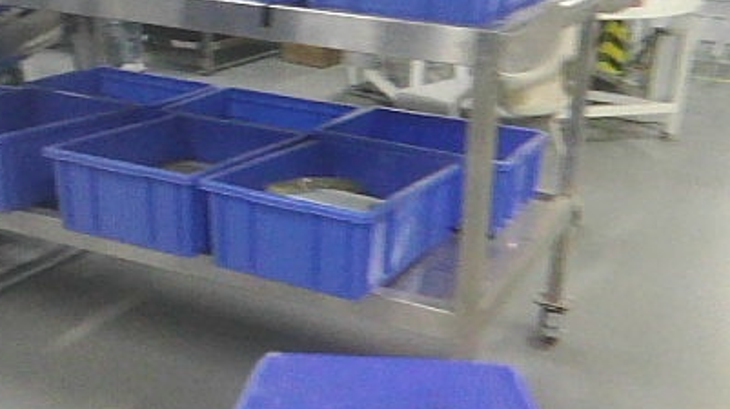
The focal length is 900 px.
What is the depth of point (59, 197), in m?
1.91
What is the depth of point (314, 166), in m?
2.11
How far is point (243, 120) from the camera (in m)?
2.44
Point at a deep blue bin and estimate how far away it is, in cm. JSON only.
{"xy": [326, 248], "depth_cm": 169.8}
